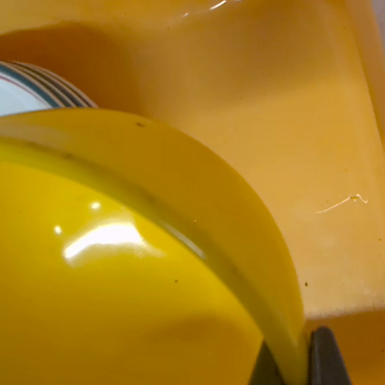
From the camera, how far is the spot at (x=308, y=360)?
a: 12.7 cm
b: 19.5 cm
c: 5.4 cm
d: 8.2 cm

d

How far back from the lens is the yellow bowl at (x=37, y=308)?
a: 1.8 cm
b: 3.6 cm
c: 7.3 cm
d: 14.8 cm

d

What distance is there between the spot at (x=308, y=360) and the yellow bowl at (x=37, y=308)?
a: 5.0 cm
b: 17.7 cm
c: 9.4 cm

c

